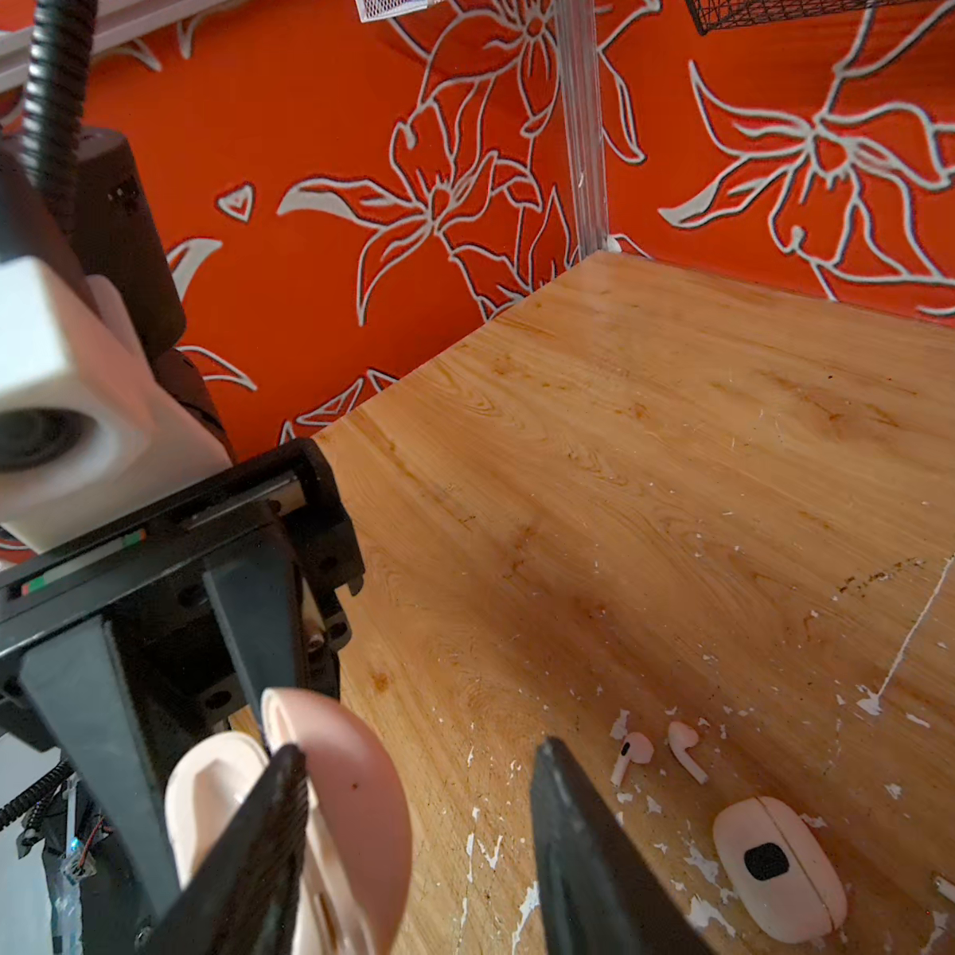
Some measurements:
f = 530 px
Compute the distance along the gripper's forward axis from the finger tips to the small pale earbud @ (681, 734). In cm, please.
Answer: Estimated 16.3 cm.
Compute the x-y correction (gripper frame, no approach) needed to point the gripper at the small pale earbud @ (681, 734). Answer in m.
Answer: In gripper coordinates, pointing the fingers straight at the small pale earbud @ (681, 734) calls for a shift of 0.156 m to the right and 0.195 m down.
